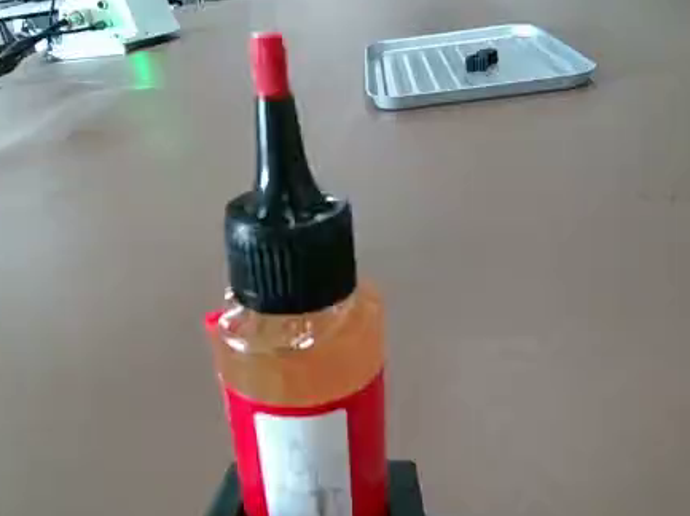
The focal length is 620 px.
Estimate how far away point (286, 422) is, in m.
0.11
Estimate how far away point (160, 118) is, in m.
0.61
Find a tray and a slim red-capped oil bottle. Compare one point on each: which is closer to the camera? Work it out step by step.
Tray: at (413, 72), depth: about 62.3 cm
Slim red-capped oil bottle: at (297, 332), depth: about 10.4 cm
Comparison: 10.4 < 62.3
Closer to the camera: slim red-capped oil bottle
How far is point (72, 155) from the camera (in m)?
0.54
